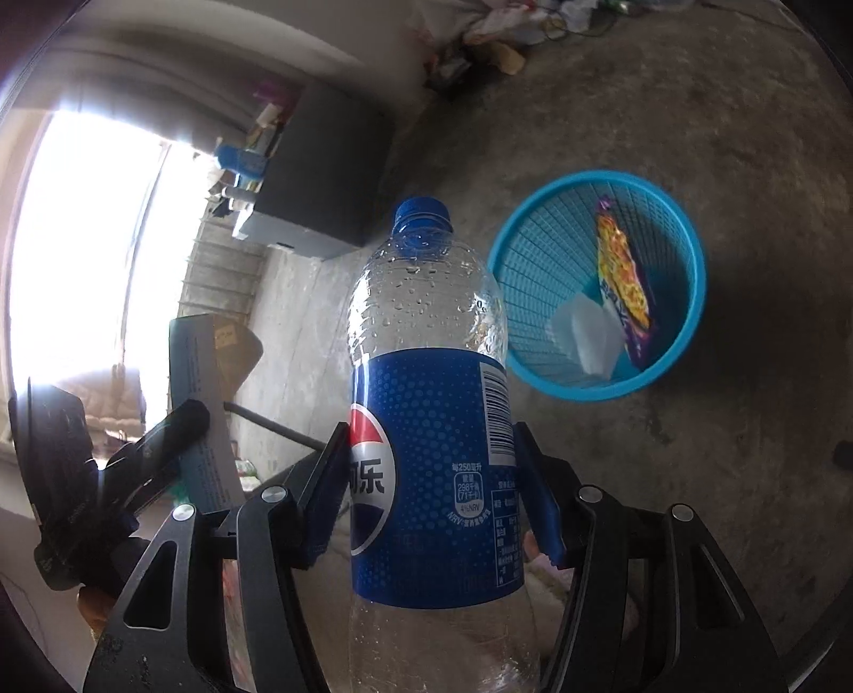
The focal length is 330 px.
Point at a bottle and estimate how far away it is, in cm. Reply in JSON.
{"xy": [407, 600], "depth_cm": 7.3}
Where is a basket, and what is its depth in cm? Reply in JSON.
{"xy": [543, 258], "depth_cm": 40.1}
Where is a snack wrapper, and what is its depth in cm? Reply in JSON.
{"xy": [623, 284], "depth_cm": 33.4}
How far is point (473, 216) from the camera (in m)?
0.708
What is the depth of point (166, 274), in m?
1.639
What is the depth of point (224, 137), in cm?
88.2
